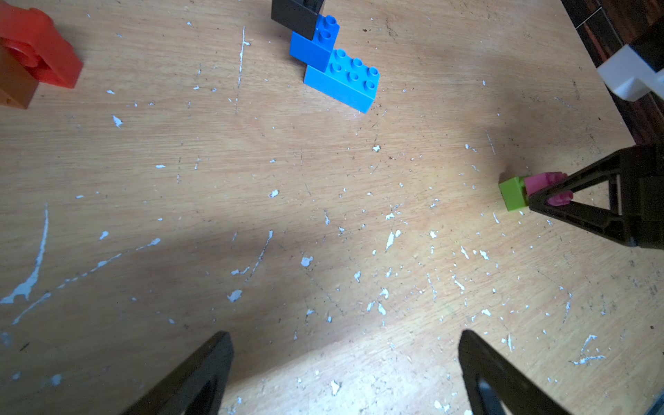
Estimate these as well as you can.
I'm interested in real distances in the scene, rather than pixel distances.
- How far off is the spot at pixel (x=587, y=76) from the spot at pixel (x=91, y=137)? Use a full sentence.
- The vector from the spot at pixel (x=91, y=137) to the spot at pixel (x=587, y=76) has a length of 705 millimetres.
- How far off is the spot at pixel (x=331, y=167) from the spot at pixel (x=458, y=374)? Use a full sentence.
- The vector from the spot at pixel (x=458, y=374) to the spot at pixel (x=331, y=167) has a length of 186 millimetres.
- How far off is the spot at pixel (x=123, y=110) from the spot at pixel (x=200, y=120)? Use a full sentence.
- The vector from the spot at pixel (x=200, y=120) to the spot at pixel (x=123, y=110) has a length of 44 millimetres.
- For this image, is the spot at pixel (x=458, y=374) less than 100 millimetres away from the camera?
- No.
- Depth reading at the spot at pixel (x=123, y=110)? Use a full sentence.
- The scene depth at the spot at pixel (x=123, y=110) is 154 millimetres.
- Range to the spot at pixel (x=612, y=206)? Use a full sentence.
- The spot at pixel (x=612, y=206) appears at a camera distance of 174 millimetres.
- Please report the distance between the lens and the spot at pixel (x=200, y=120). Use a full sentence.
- Along the camera's viewing axis, the spot at pixel (x=200, y=120) is 169 millimetres out.
